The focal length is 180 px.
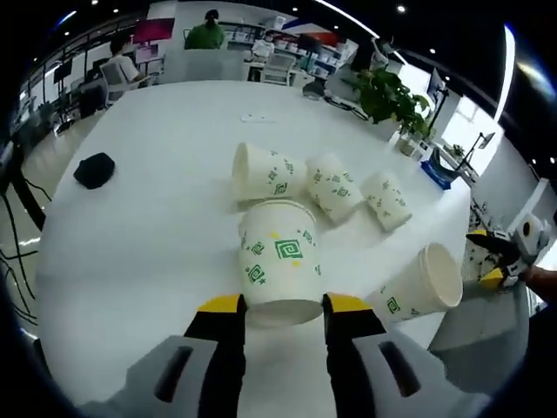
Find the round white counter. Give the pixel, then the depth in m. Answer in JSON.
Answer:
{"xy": [157, 192], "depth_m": 0.207}

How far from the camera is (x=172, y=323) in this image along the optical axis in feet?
0.388

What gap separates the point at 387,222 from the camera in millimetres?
244

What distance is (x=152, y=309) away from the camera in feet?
0.390

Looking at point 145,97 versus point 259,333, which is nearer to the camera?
point 259,333

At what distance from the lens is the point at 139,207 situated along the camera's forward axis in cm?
18.3

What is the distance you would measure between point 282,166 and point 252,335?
179 millimetres

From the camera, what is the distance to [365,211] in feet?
0.945

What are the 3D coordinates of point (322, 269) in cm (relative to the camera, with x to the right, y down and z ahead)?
(4.5, 6.8, 19.7)

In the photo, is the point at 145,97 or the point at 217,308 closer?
the point at 217,308

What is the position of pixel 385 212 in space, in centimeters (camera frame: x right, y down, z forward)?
(15.5, 0.5, 24.6)

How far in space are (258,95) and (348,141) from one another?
40.8 cm

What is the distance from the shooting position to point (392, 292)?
0.145 m

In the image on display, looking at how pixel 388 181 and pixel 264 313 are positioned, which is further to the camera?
pixel 388 181

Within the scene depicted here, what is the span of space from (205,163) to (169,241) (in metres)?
0.147

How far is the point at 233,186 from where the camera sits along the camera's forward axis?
233 millimetres

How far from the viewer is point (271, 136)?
0.384 metres

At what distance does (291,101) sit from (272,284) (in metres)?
0.752
